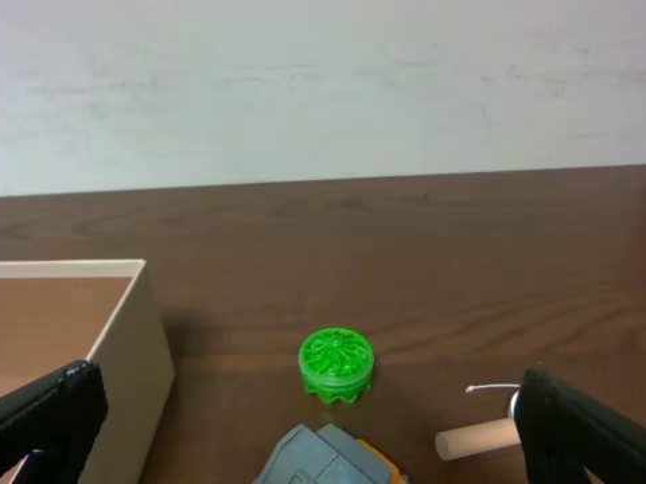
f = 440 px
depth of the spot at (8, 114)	0.536 m
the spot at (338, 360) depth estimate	0.294 m
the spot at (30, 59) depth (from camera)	0.505 m
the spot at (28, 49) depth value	0.499 m
